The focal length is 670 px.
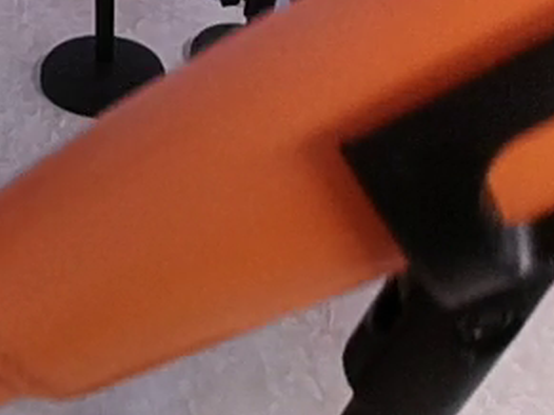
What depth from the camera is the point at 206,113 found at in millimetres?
65

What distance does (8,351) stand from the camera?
0.074 meters

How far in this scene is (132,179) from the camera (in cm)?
6.7

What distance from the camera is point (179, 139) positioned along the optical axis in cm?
6.5

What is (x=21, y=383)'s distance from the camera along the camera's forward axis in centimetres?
7.8

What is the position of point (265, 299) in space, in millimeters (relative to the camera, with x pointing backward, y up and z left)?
(-71, -10, 1)

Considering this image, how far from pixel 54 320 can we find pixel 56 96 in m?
0.519

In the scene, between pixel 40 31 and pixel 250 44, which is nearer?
pixel 250 44

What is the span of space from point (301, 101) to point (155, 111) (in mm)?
16

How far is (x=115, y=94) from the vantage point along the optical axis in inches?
22.16

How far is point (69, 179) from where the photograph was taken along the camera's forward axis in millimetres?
71

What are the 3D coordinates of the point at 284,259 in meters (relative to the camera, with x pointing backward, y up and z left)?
(-0.067, -0.005, -0.001)

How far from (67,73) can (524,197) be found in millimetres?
559

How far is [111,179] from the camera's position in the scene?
6.8 centimetres

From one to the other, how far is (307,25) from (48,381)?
0.052 meters

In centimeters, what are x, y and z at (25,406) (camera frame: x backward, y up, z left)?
(-35.9, -11.4, 14.5)

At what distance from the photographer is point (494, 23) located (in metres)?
0.056

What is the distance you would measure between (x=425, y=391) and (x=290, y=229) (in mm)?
53

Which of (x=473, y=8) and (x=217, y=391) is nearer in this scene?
(x=473, y=8)

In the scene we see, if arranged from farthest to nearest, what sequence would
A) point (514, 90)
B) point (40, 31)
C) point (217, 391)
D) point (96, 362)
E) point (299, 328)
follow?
1. point (40, 31)
2. point (299, 328)
3. point (217, 391)
4. point (96, 362)
5. point (514, 90)

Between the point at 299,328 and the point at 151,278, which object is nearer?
the point at 151,278

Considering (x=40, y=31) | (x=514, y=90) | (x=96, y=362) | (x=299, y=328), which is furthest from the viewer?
(x=40, y=31)
